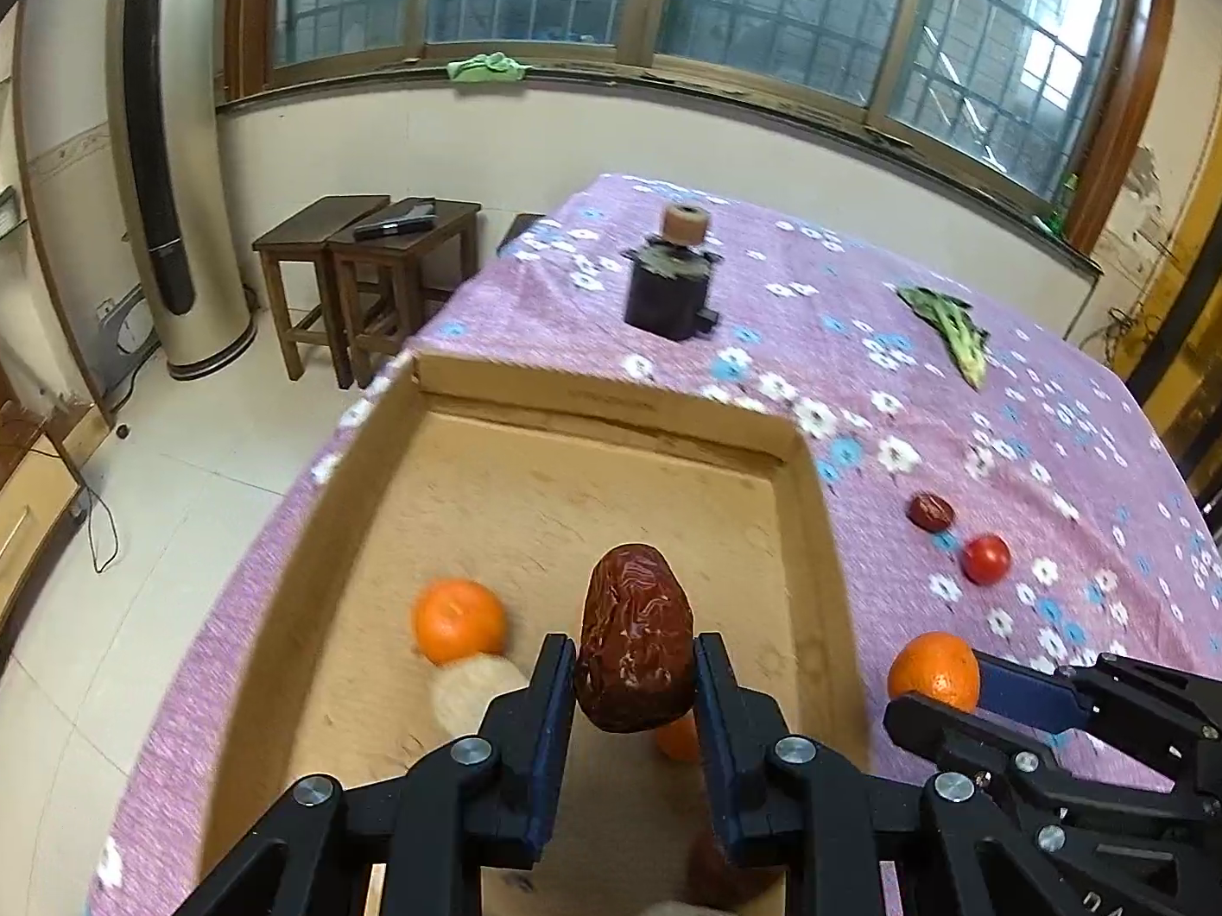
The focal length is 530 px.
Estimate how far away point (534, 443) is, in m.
0.264
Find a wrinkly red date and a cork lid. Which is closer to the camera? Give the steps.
Wrinkly red date: pixel (636, 664), depth ≈ 10.6 cm
Cork lid: pixel (683, 224), depth ≈ 31.5 cm
Comparison: 10.6 < 31.5
Answer: wrinkly red date
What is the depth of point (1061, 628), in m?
0.252
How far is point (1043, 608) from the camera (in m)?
0.260
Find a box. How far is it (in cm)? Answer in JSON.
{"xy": [496, 473], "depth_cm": 24.7}
